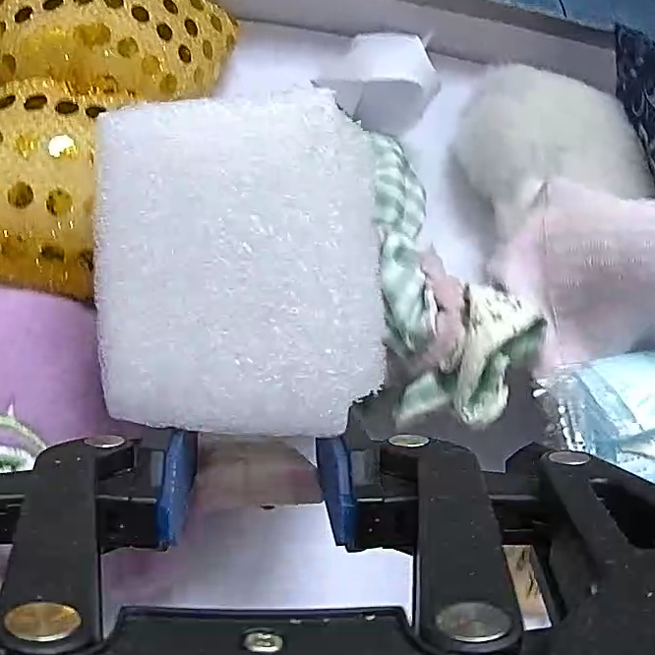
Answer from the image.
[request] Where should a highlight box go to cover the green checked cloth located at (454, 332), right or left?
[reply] right
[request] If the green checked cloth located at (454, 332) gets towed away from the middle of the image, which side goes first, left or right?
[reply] right
